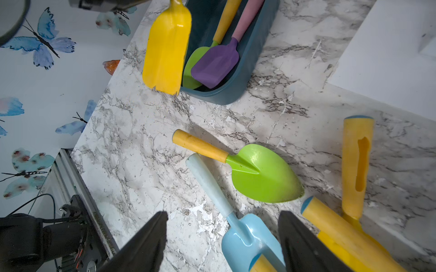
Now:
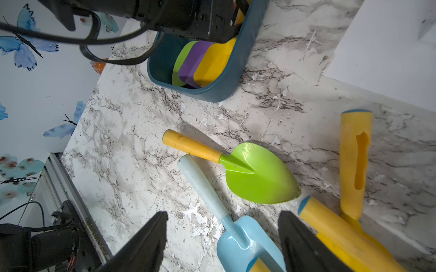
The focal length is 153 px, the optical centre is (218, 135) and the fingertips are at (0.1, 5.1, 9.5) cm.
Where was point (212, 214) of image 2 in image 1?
[217, 211]
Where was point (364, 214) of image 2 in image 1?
[364, 215]
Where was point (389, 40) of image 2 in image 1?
[391, 52]
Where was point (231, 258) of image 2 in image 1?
[235, 254]
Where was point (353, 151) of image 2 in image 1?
[354, 155]
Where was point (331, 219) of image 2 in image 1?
[333, 218]
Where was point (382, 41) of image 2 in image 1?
[384, 52]
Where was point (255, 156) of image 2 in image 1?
[260, 157]
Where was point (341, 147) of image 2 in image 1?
[343, 151]
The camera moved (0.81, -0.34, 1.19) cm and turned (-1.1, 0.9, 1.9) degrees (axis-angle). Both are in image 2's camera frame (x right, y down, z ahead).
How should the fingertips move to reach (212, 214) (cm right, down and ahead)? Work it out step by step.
Same point in image 1: (217, 211)
Lens distortion: small
With the camera's turn undone = (217, 211) rotated by (1.1, -0.9, -1.9) degrees = (217, 207)
Shift in y = 207 - 214 = -7 px, too small to triangulate
Depth by eye: about 23.3 cm
Right of the camera: about -1.0 cm
Down from the camera: about 11.3 cm
From the fingertips = (right, down, depth) - fingertips = (-1.0, 11.3, 23.3) - (0.1, 5.1, 9.5) = (-1.1, 6.2, 13.8) cm
If I closed now, would that point be between the fingertips? no
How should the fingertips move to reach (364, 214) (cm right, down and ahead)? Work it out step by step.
Same point in image 1: (364, 215)
Lens distortion: small
With the camera's turn undone = (364, 215) rotated by (1.1, -0.9, -1.9) degrees = (361, 205)
Shift in y = 205 - 214 = -9 px, too small to triangulate
Depth by eye: about 16.2 cm
Right of the camera: about 15.5 cm
Down from the camera: about 7.9 cm
From the fingertips = (right, down, depth) - fingertips = (15.5, 7.9, 16.2) - (0.1, 5.1, 9.5) = (15.4, 2.8, 6.7) cm
If I closed now, would that point be between the fingertips? no
